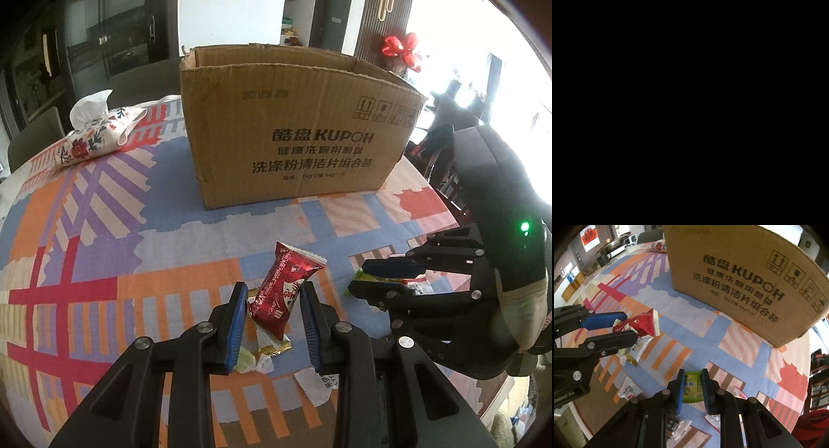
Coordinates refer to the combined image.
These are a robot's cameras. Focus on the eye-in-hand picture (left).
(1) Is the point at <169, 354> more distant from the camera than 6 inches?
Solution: No.
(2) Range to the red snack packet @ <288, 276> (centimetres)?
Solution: Close to 12.0 centimetres.
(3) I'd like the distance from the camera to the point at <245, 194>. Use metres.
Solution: Roughly 0.214 metres from the viewpoint.
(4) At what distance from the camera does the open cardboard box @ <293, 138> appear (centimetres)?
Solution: The depth is 16.6 centimetres.
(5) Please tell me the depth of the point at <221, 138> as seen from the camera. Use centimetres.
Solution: About 14.9 centimetres from the camera.
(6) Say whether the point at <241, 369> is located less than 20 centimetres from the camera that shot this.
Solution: Yes.
